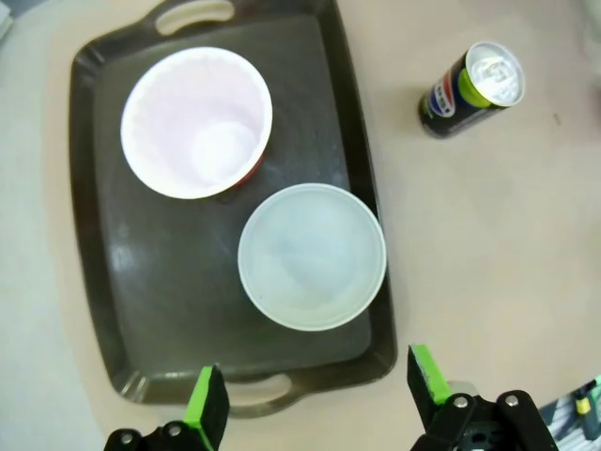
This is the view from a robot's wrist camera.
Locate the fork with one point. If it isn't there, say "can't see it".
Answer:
can't see it
